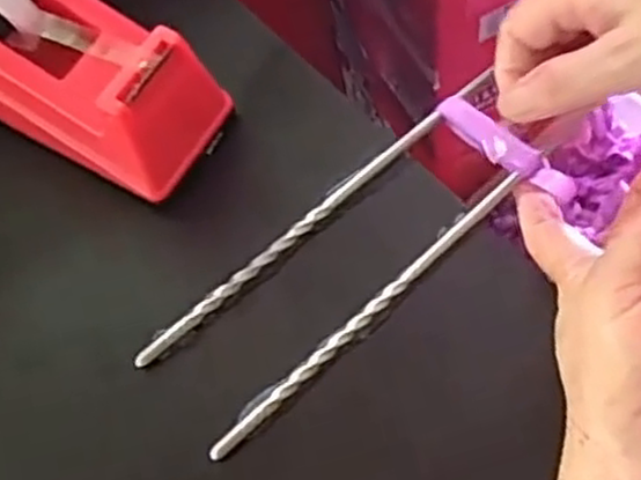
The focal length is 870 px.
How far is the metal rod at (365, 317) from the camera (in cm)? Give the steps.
Edges: (209, 458), (521, 177)
Real span: about 17.3 cm
Apparent span = sqrt((521 - 209)^2 + (458 - 177)^2) = 420 px
Distance from the camera = focal length * real span / apparent span = 870 * 17.3 / 420 = 35.8 cm
